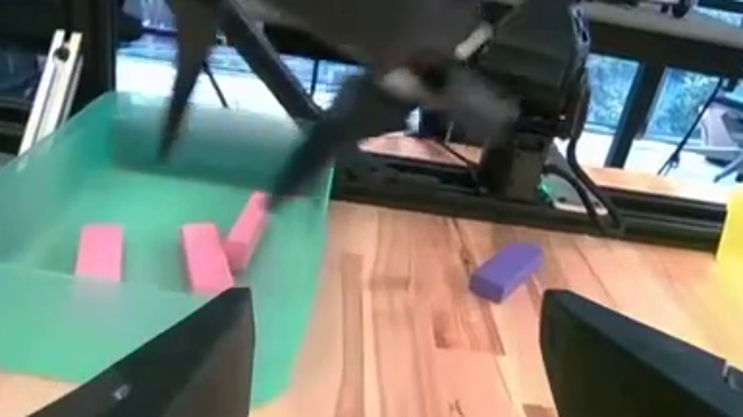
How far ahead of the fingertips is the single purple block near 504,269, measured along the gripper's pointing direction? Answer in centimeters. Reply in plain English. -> Depth-wise, along the approach, the single purple block near 504,269 lies in front of the fingers by 31.4 centimeters.
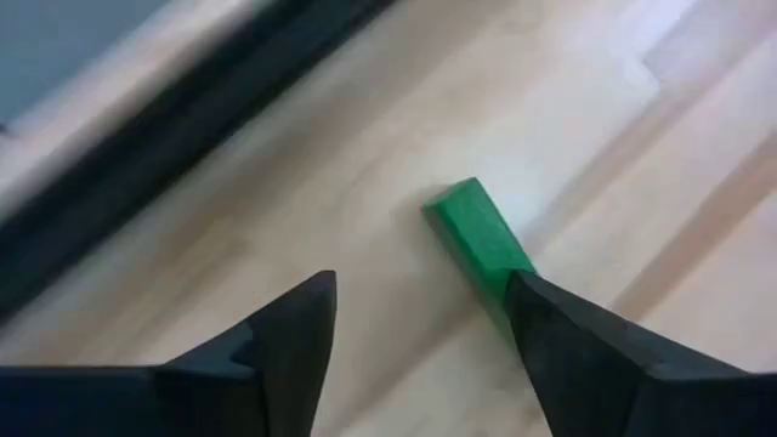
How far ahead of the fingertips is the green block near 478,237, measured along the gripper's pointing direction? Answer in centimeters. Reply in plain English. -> Depth-wise, along the approach, the green block near 478,237 lies in front of the fingers by 1.3 centimeters.
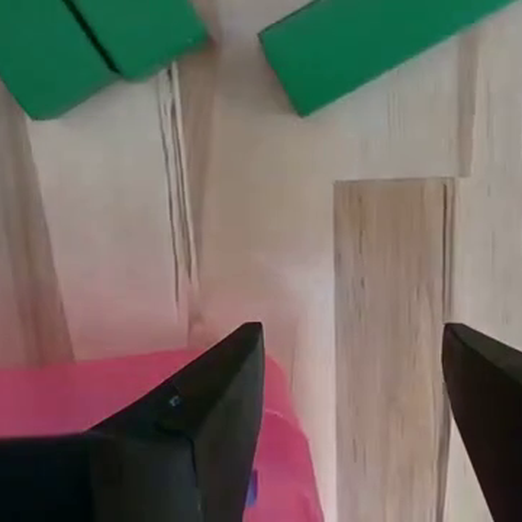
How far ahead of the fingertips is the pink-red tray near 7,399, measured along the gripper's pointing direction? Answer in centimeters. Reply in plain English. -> Depth-wise, along the approach, the pink-red tray near 7,399 lies in front of the fingers by 3.0 centimeters.
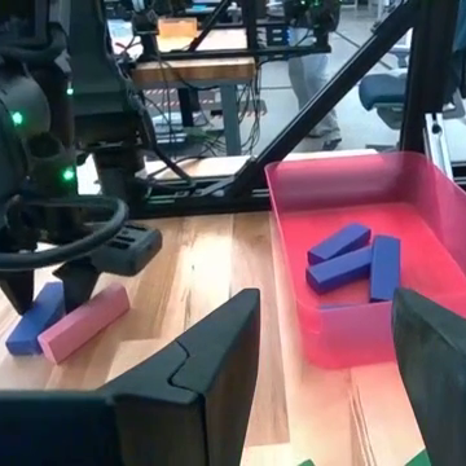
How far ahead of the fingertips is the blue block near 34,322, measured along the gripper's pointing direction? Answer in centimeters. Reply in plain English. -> Depth-wise, along the approach, the blue block near 34,322 lies in front of the fingers by 19.9 centimeters.
